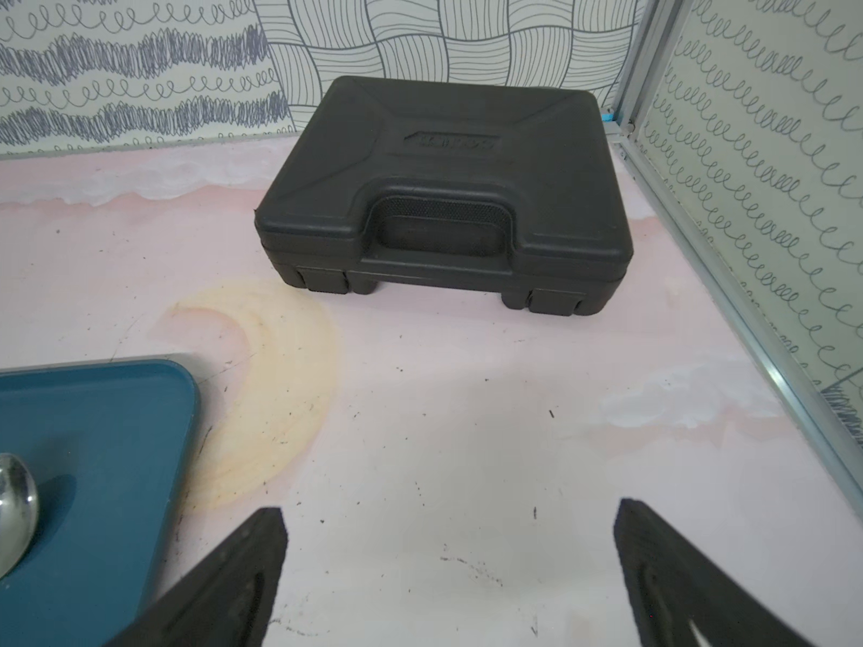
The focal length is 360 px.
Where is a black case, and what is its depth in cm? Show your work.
Pixel: (446, 184)
Edges: (278, 174), (624, 208)
Apparent size = √((624 - 278)² + (208 - 174)²) = 348 px
True size ≈ 22.9 cm
Depth = focal length · true size / apparent size = 360 · 22.9 / 348 = 23.7 cm
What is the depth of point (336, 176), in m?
0.242
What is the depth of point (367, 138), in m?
0.266
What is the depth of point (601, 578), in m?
0.172
